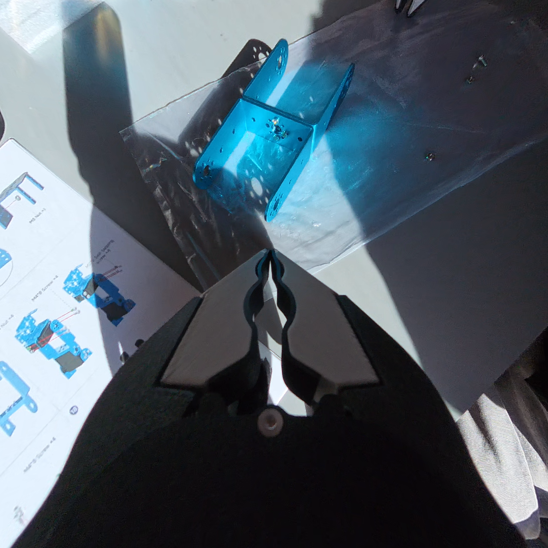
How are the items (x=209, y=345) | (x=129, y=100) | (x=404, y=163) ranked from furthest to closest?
(x=129, y=100)
(x=404, y=163)
(x=209, y=345)

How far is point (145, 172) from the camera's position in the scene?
174 mm

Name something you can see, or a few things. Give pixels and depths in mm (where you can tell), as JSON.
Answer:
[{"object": "blue U-shaped metal bracket", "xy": [267, 133], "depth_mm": 169}, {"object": "white table", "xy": [177, 35], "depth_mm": 200}, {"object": "clear plastic bag", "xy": [326, 237]}, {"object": "printed instruction sheet", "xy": [44, 267], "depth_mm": 160}]

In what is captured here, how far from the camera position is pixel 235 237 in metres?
0.16

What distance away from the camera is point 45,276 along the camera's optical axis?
15.8 centimetres

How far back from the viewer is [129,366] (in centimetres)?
6.8

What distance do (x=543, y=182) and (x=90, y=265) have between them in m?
0.32

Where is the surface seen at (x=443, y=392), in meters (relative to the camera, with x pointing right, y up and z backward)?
(0.099, -0.069, -0.134)

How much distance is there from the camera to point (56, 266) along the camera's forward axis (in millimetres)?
160

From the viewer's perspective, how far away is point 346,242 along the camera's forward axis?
0.15 meters

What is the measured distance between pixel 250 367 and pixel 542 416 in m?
0.37

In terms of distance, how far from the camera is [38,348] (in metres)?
0.15

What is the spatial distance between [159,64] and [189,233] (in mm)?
157

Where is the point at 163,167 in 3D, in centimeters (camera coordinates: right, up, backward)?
(-8.3, 8.0, -17.4)

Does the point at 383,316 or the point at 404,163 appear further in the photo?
the point at 404,163

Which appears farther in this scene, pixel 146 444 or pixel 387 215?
pixel 387 215

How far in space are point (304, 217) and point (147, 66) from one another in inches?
7.49

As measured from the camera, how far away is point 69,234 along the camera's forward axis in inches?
6.50
